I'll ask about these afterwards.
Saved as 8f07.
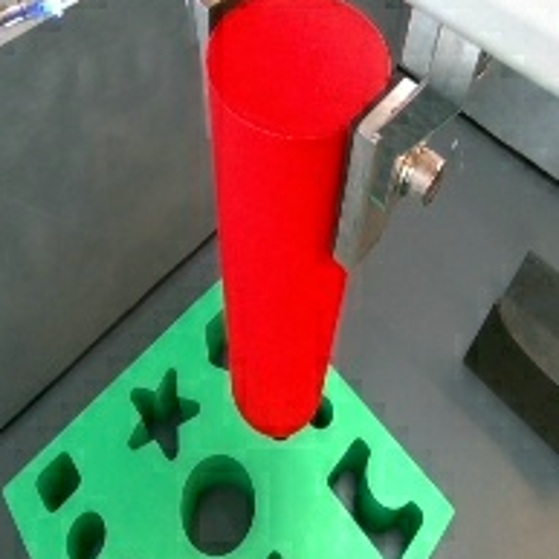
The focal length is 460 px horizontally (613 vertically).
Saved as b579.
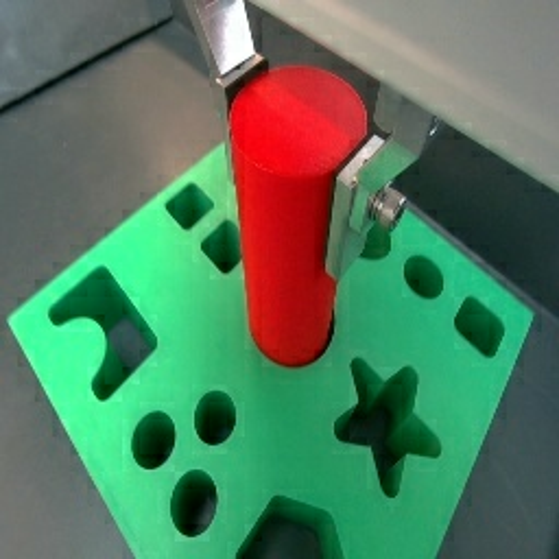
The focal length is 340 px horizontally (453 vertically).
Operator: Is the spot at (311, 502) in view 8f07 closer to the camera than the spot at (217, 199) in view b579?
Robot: no
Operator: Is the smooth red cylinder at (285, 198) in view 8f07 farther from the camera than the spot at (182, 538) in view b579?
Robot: no
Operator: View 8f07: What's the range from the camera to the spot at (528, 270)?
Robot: ~17.7 inches
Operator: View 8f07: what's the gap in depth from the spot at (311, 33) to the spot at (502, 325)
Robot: ~9.7 inches
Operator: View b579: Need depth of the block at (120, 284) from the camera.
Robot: ~8.4 inches
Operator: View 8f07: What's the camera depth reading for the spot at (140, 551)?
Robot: ~12.0 inches
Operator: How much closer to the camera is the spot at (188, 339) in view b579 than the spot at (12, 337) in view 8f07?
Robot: 7.2 inches
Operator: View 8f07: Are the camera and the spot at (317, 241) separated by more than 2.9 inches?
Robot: yes
